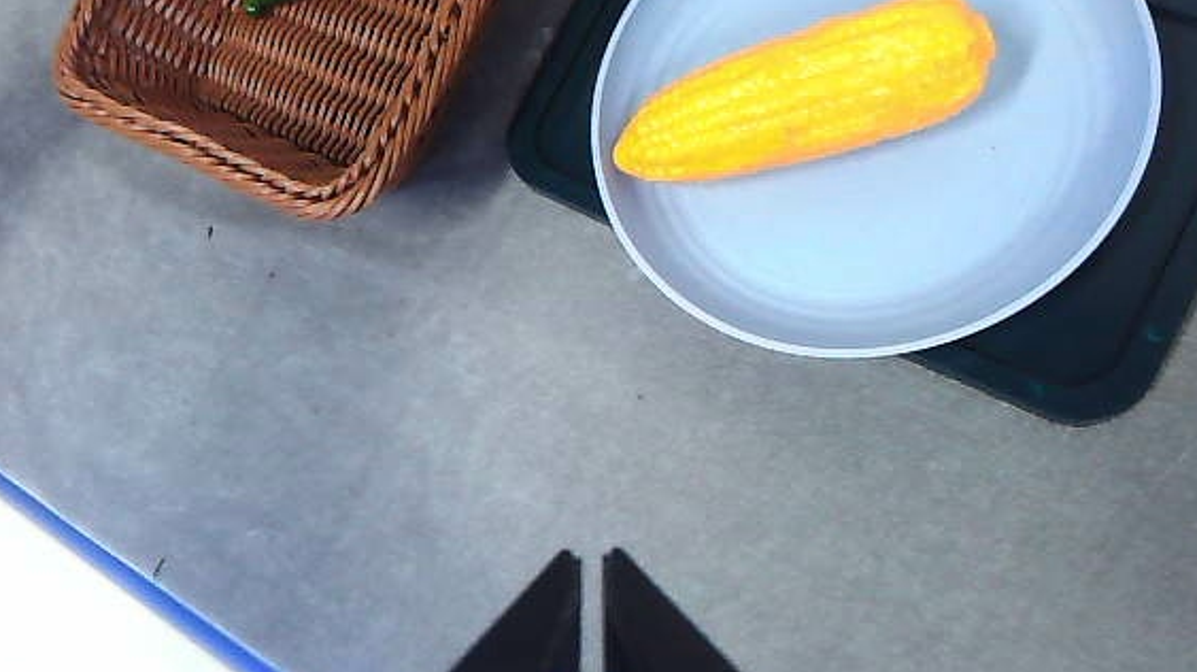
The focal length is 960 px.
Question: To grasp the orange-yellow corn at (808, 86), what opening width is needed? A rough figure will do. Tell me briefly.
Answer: 4 centimetres wide.

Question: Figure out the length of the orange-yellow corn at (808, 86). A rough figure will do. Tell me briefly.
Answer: 14 centimetres.

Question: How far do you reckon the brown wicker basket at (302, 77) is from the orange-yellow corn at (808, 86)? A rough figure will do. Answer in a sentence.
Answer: That's roughly 24 centimetres.

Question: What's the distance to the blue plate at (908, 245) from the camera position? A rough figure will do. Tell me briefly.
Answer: Maybe 35 centimetres.

